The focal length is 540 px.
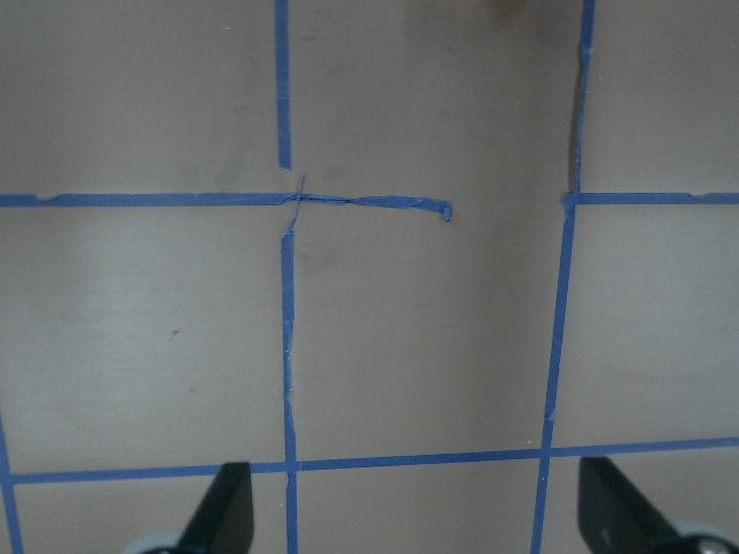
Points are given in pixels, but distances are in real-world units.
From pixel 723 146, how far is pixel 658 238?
0.302ft

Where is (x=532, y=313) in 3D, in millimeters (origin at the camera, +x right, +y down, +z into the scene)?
(142, 30, 472)

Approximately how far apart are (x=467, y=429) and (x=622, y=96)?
31.6 cm

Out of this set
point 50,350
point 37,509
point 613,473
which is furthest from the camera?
point 37,509

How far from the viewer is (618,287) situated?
0.474 m

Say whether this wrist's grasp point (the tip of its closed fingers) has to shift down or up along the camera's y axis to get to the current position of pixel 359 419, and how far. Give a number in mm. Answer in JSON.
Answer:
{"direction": "down", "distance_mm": 68}

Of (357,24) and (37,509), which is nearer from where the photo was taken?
(357,24)

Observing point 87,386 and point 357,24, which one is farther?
point 87,386

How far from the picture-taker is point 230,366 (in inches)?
18.01

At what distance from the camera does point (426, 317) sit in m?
0.464

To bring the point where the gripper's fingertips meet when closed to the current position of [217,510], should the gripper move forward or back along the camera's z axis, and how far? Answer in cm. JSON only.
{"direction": "back", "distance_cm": 4.1}

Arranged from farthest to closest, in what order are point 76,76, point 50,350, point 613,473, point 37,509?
point 37,509 > point 50,350 > point 76,76 > point 613,473

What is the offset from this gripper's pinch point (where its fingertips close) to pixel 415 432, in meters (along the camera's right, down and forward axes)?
(0.028, 0.082, 0.329)

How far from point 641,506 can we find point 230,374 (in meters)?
0.388

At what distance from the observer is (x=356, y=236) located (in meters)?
0.441

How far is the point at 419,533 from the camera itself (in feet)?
1.694

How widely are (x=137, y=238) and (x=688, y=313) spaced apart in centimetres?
48.2

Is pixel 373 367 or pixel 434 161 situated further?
pixel 373 367

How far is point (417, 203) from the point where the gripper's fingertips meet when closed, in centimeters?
30.4

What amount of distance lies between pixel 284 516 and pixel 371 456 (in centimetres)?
9.9

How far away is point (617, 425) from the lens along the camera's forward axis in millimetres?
508

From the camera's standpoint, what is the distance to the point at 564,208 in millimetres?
452

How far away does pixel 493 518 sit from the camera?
0.520m

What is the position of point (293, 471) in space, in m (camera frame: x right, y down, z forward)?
(-0.070, 0.175, 0.487)

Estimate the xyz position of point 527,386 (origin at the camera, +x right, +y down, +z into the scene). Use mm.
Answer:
(142, 98, 489)

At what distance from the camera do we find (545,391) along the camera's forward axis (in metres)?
0.492

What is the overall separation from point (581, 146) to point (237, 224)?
0.288 m
